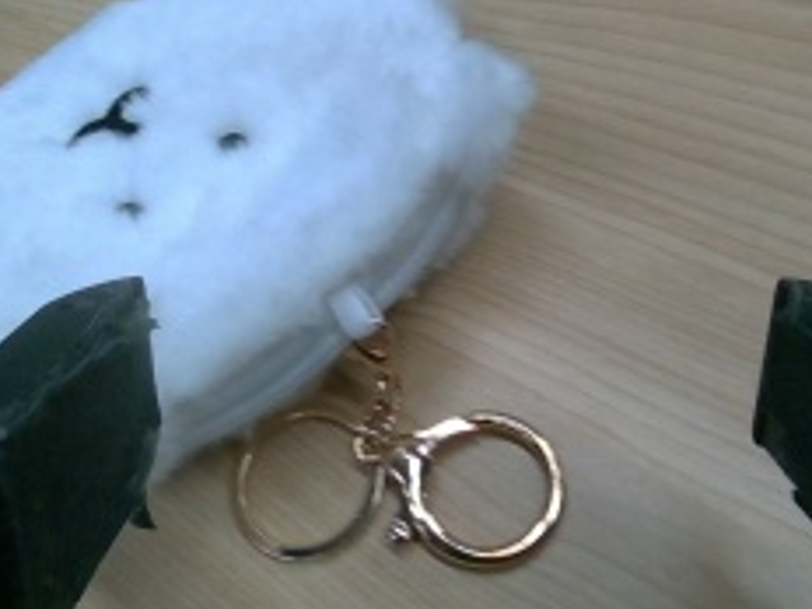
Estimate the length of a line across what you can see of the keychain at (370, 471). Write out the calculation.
Real size ≈ 4.9 cm
Edges: (291, 414), (501, 566)
Size in pixels = √((501 − 291)² + (566 − 414)²) = 259 px
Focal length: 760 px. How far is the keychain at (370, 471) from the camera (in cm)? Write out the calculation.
Distance from the camera = focal length × real size ÷ size in pixels = 760 × 4.9 ÷ 259 = 14.4 cm
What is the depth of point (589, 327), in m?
0.149
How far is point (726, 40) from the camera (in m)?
0.182
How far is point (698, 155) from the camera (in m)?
0.166
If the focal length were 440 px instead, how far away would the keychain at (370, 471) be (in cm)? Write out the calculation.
Distance from the camera = focal length × real size ÷ size in pixels = 440 × 4.9 ÷ 259 = 8.3 cm
